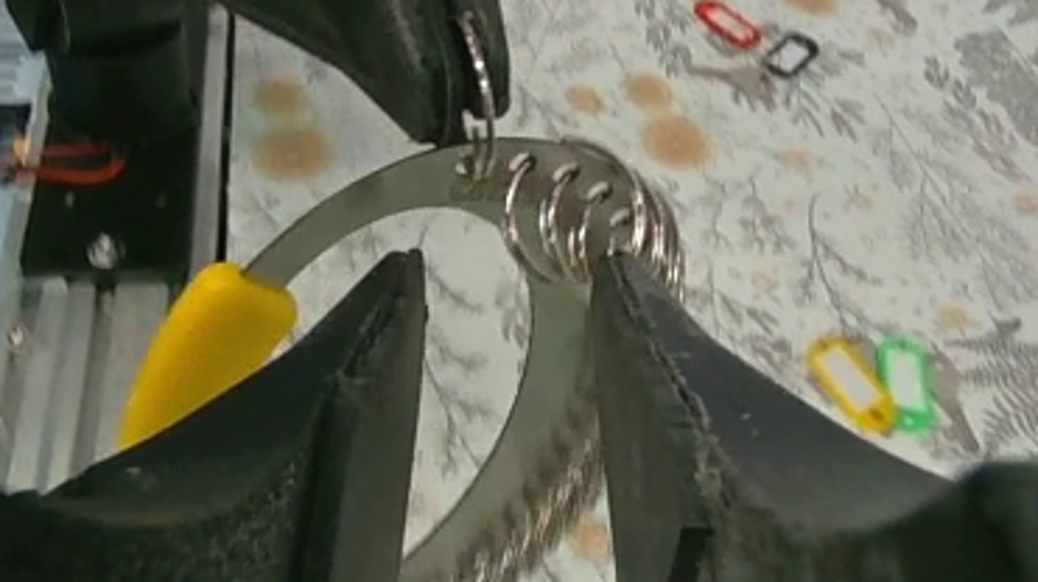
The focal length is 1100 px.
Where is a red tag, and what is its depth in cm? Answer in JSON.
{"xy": [726, 26], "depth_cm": 66.7}
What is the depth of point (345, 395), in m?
0.095
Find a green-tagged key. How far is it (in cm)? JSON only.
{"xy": [902, 356], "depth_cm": 50.7}
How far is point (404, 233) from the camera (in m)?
0.518
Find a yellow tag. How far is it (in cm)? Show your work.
Pixel: (837, 365)
Endpoints: (820, 342), (887, 432)
Apparent size = √((887 - 820)² + (432 - 342)²) = 112 px
True size ≈ 4.8 cm
Depth = focal length × true size / apparent size = 1100 × 4.8 / 112 = 47.1 cm
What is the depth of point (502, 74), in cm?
15.4
